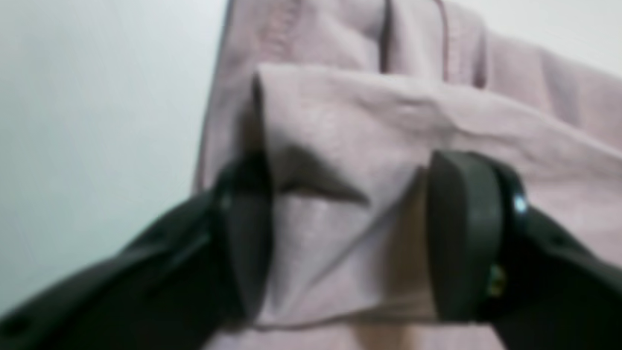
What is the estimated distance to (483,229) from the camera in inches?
3.18

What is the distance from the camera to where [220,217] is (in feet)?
0.289

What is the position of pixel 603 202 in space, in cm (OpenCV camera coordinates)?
(10.3, 1.0, 13.1)

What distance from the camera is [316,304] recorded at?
0.106 meters

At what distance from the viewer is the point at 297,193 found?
10.5cm

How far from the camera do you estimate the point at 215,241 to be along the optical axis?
8.9cm

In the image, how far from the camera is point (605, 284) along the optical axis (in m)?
0.062

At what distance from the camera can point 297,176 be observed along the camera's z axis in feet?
0.344

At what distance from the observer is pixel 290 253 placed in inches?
4.06

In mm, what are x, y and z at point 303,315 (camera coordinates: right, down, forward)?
(-2, 37, 106)

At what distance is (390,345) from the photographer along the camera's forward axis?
0.112 m

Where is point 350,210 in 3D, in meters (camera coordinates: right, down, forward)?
(0.011, 0.009, 0.105)
